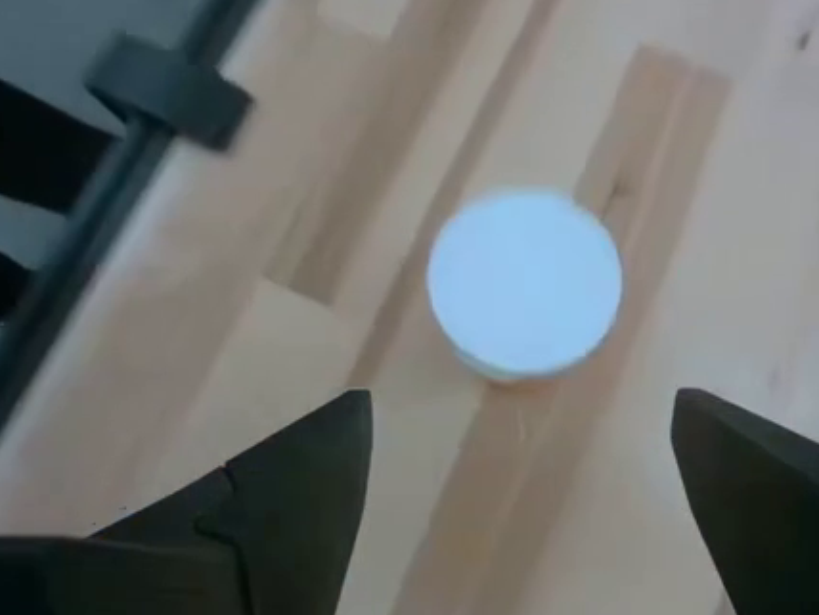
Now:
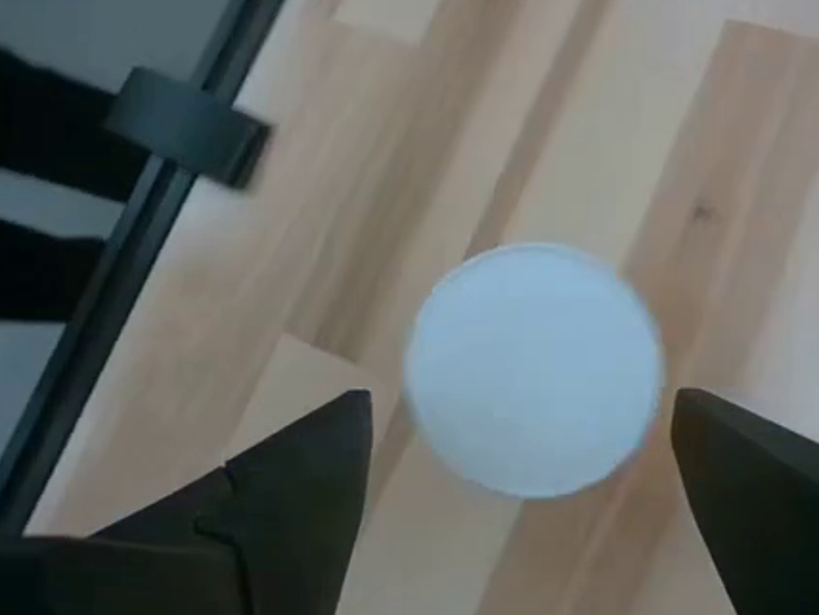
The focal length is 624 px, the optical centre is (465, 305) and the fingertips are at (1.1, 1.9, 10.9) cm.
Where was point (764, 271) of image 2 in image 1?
[665, 236]
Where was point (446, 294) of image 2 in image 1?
[452, 235]
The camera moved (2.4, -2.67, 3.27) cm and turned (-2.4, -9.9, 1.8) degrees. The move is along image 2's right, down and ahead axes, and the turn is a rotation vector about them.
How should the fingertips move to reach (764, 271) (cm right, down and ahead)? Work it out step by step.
Match in image 1: (665, 236)
Lens distortion: small
Without the rotation = (665, 236) rotated by (2.4, 9.9, -1.8) degrees = (791, 195)
Disparity in y = 195 - 271 = -76 px
Pixels from centre = 195 - 305 = -110 px
Depth = (focal length * move down - pixels from centre * move ahead) / disparity = (624 * (-2.67) - (-110) * 3.27) / (-76) = (-1666.08 - (-359.7)) / (-76) = -1306.38 / (-76) = 17.2 cm
Right of the camera = (x - centre x) * depth / focal length = (764 - 465) * 17.2 / 624 = 8.2 cm
Down from the camera = (y - centre y) * depth / focal length = (271 - 305) * 17.2 / 624 = -0.9 cm
From the fingertips = (right, down, depth) - fingertips = (8.2, -0.9, 17.2) - (1.1, 1.9, 10.9) = (7.1, -2.8, 6.3) cm
Would closing now pinch that exact spot? no
